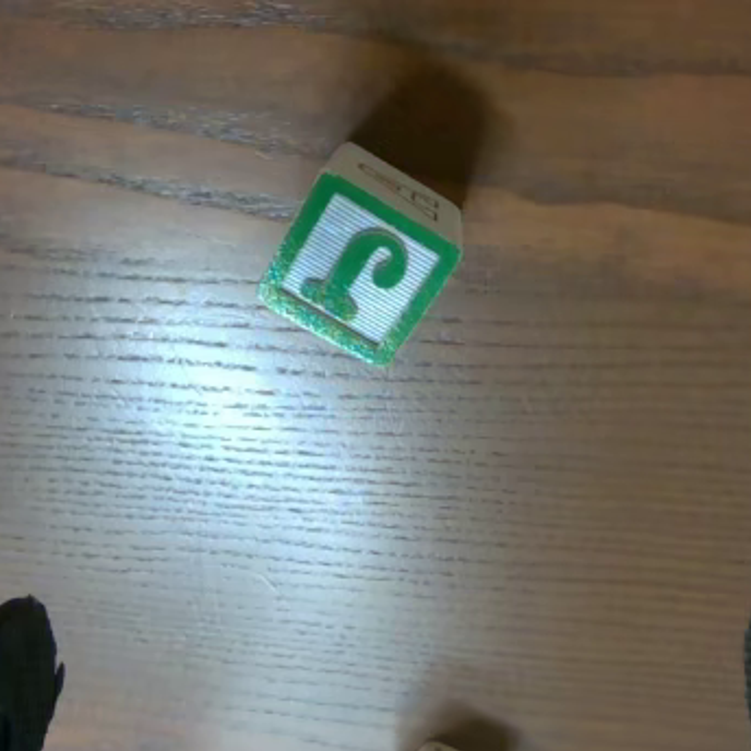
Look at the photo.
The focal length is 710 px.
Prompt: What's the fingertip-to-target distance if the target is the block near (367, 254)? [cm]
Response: 7.0 cm

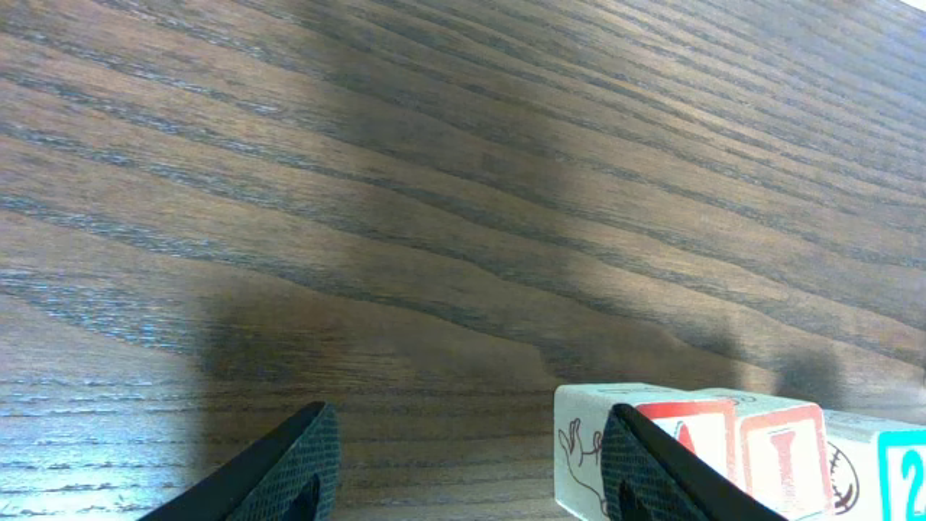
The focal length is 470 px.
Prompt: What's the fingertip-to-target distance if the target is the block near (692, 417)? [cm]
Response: 4.9 cm

